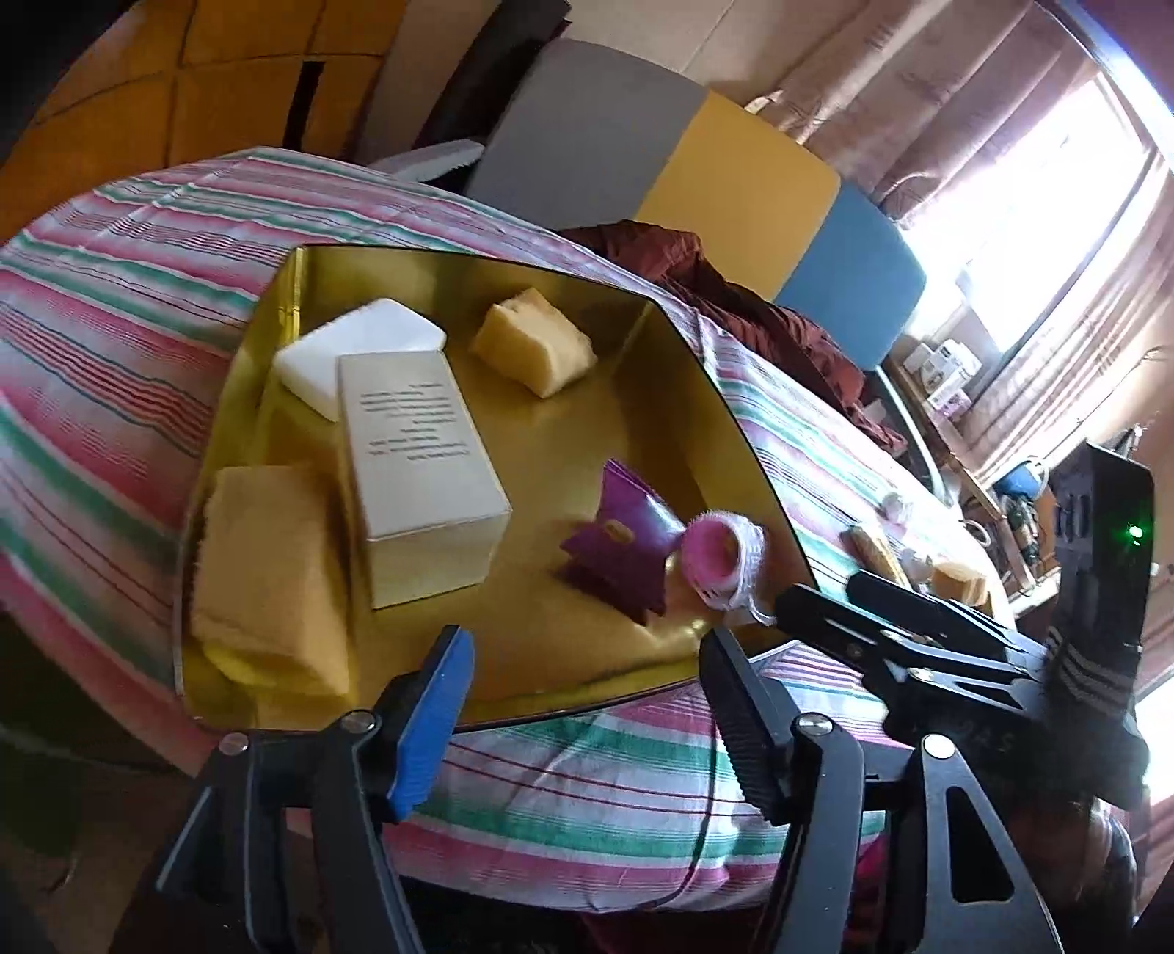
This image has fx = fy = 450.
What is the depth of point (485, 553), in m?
0.169
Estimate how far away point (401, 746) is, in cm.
6.7
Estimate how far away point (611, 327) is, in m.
0.338
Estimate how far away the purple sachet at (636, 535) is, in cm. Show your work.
True size ~ 5.8 cm
Endpoints: (601, 599), (658, 496)
Apparent size = sqrt((658 - 601)**2 + (599 - 496)**2) = 118 px
Depth = focal length * true size / apparent size = 450 * 5.8 / 118 = 22.1 cm
